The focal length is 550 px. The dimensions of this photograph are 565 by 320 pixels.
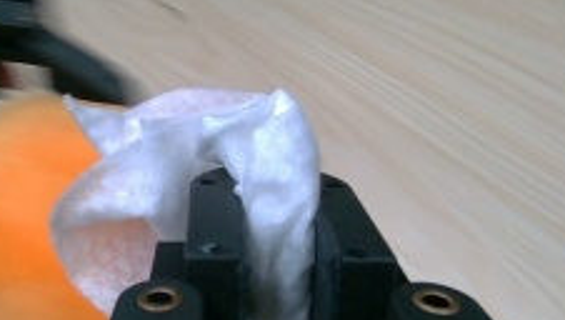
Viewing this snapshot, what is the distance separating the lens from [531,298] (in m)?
0.21

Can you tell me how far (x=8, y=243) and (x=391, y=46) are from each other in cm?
27.8

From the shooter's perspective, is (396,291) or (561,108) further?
(561,108)

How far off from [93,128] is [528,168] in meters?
0.21

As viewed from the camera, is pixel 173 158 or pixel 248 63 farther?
pixel 248 63

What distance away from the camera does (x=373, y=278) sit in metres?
0.07

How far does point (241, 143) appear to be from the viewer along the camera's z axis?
0.09 meters

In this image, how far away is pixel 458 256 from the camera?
230 millimetres

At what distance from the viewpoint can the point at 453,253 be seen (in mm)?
230

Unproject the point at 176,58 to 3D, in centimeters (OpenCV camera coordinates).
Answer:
(-7.1, -6.7, 35.4)

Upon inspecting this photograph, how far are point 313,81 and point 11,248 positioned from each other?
0.773 feet

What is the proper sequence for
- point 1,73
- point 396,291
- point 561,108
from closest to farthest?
point 396,291 < point 1,73 < point 561,108

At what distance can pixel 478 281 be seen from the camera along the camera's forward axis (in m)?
0.22

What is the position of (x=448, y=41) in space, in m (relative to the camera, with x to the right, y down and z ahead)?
(0.098, -0.071, 0.342)

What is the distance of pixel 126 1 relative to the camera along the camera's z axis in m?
0.42

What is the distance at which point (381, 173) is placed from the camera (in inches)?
10.49

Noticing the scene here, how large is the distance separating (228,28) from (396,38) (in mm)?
111
